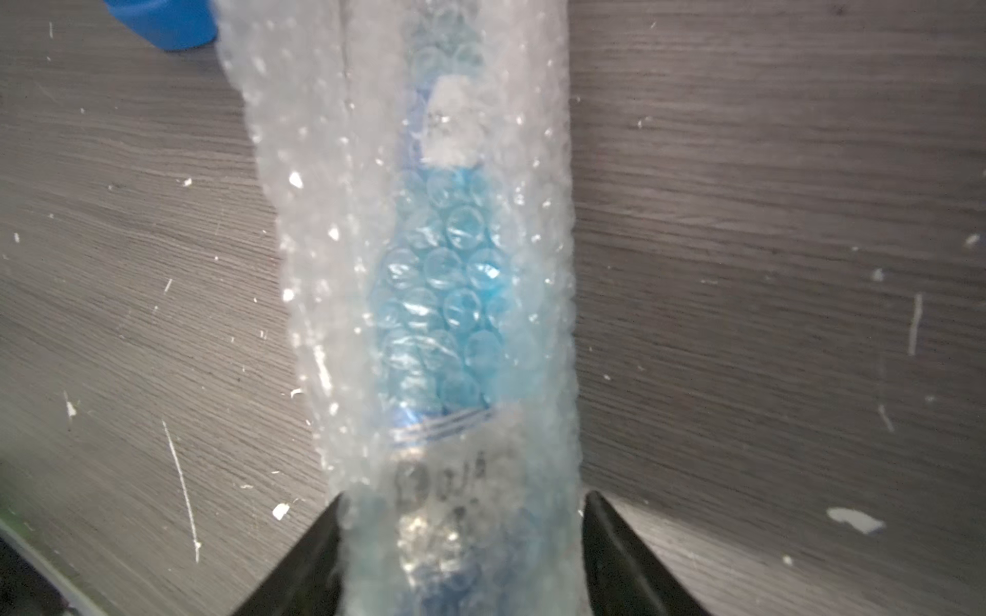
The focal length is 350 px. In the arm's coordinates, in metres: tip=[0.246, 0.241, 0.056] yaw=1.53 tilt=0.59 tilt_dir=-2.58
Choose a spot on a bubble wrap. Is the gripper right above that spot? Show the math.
Bubble wrap: pixel (405, 99)
Where the gripper would land: (520, 449)
Offset right in the image: about -0.016 m
Offset up in the image: about 0.101 m
Image right, in the arm's axes = (cos(yaw), sin(yaw)) = (cos(1.53), sin(1.53)) = (0.041, 0.999)
Image up, in the arm's axes = (-sin(yaw), cos(yaw)) = (-0.999, 0.041)
Move = offset right * image right + offset up * image up = -0.016 * (0.041, 0.999) + 0.101 * (-0.999, 0.041) = (-0.102, -0.012) m
New position = tip + move = (0.246, 0.241) + (-0.102, -0.012) = (0.144, 0.229) m
Length of the move = sqrt((-0.102)^2 + (-0.012)^2) = 0.103 m
Lined up (within 0.02 m)? 0.103 >= 0.02, so no
